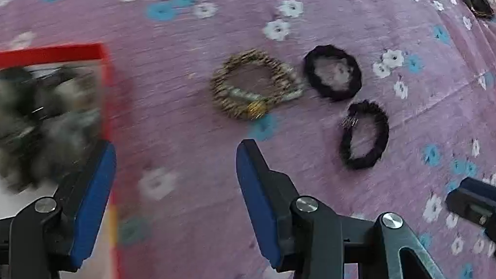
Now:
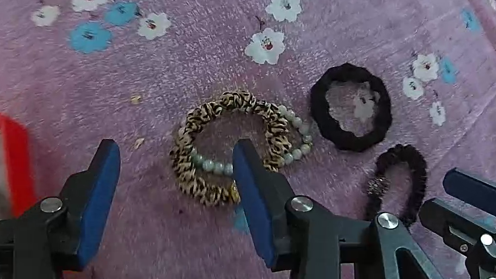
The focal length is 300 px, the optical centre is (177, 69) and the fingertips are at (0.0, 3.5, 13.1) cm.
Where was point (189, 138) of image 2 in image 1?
[224, 76]
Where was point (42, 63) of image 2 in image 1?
[126, 24]
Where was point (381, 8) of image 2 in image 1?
[362, 16]
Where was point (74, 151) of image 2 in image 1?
[147, 78]
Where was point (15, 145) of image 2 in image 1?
[110, 66]
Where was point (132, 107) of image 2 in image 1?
[188, 55]
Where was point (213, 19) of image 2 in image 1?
[244, 10]
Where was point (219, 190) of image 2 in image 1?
[242, 108]
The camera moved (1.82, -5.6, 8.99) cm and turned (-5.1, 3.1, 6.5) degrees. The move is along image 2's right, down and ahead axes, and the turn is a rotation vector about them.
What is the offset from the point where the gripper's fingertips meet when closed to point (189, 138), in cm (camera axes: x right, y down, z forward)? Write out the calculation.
Match in image 1: (224, 76)
Lens distortion: small
Corrected for the turn = (224, 76) rotated by (5.1, -3.1, -6.5) degrees = (207, 45)
Disparity in y = 45 − 138 = -93 px
Pixels from centre = 45 − 69 = -24 px
Depth = (focal length × move down − pixels from centre × move ahead) ÷ disparity = (300 × (-5.6) − (-24) × 8.99) ÷ (-93) = (-1680 − (-215.76)) ÷ (-93) = -1464.24 ÷ (-93) = 15.7 cm
Right of the camera = (x − centre x) × depth ÷ focal length = (189 − 177) × 15.7 ÷ 300 = 0.6 cm
Down from the camera = (y − centre y) × depth ÷ focal length = (138 − 69) × 15.7 ÷ 300 = 3.6 cm
Offset = (right, down, depth) − fingertips = (0.6, 3.6, 15.7) − (0.0, 3.5, 13.1) = (0.6, 0.1, 2.6) cm
Between the fingers? no
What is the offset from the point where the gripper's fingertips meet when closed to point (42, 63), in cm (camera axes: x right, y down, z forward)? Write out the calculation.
Match in image 1: (126, 24)
Lens distortion: too large to triangulate
Depth ≈ 17.8 cm
Right of the camera ≈ -8.6 cm
Down from the camera ≈ -0.4 cm
Offset = (right, down, depth) − fingertips = (-8.6, -0.4, 17.8) − (0.0, 3.5, 13.1) = (-8.6, -3.9, 4.7) cm
Between the fingers? no
